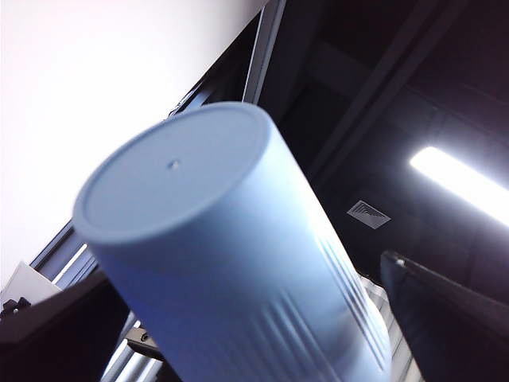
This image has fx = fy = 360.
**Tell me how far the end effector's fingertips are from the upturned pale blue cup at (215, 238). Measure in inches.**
2.1

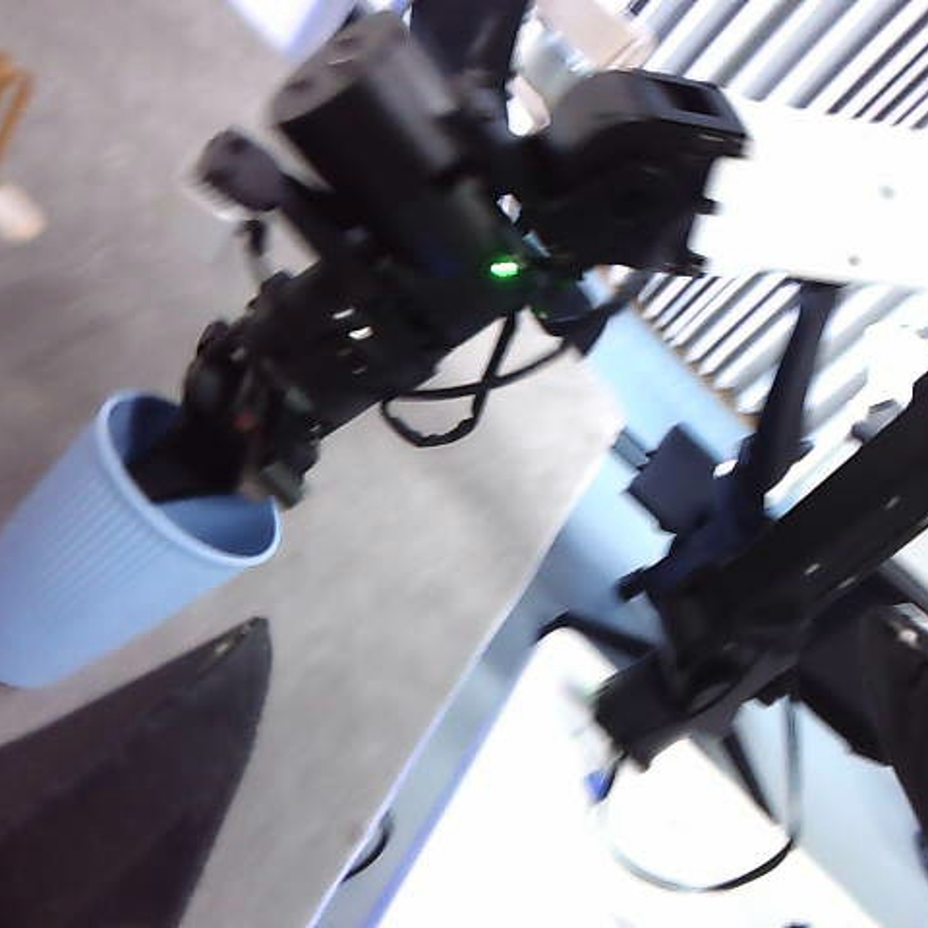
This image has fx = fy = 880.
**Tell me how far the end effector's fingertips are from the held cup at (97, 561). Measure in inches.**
10.5

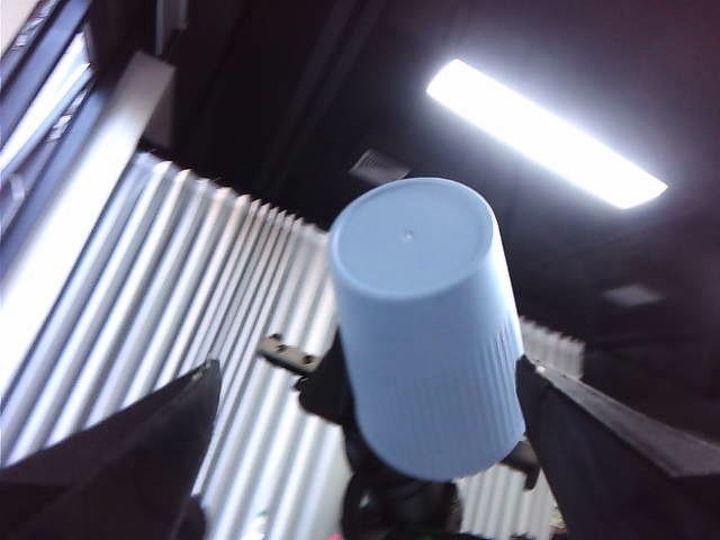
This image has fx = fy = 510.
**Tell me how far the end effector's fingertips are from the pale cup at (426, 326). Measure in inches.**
1.1

